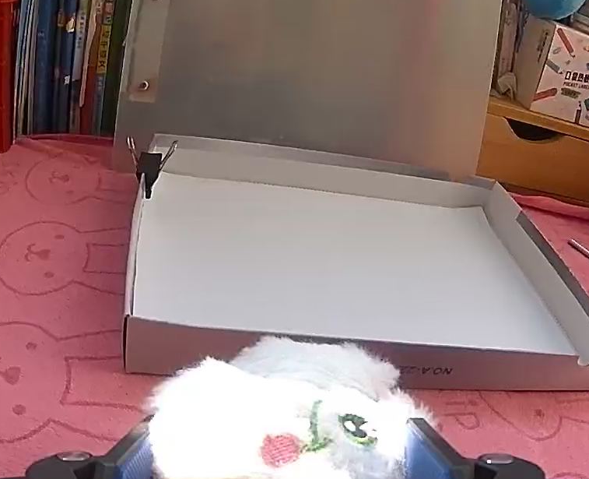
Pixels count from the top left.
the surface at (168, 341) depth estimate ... 26.3 centimeters
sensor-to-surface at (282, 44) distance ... 47.2 centimeters
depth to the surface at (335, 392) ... 14.8 centimeters
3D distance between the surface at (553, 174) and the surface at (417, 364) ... 39.2 centimeters
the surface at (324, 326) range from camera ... 33.3 centimeters
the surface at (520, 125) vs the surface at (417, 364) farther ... the surface at (520, 125)
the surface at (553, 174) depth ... 58.7 centimeters
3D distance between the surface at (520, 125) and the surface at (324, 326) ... 35.7 centimeters
